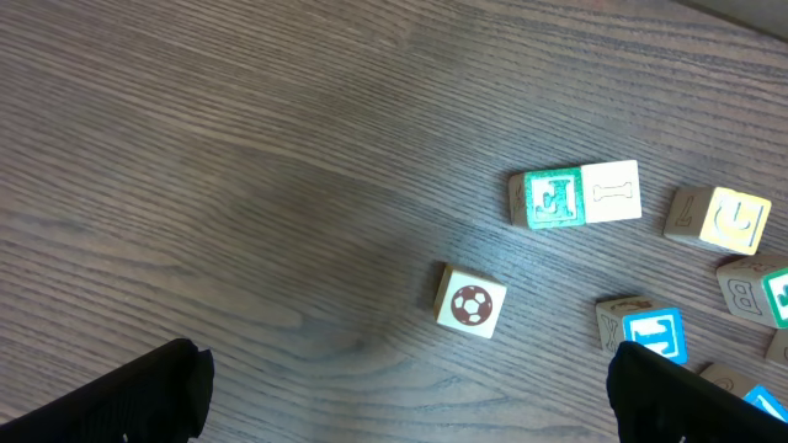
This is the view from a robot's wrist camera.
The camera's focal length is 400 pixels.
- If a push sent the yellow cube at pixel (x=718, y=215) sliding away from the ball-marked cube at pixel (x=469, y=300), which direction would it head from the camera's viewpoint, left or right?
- Right.
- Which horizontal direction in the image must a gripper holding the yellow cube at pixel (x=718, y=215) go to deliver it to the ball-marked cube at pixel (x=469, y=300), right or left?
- Left.
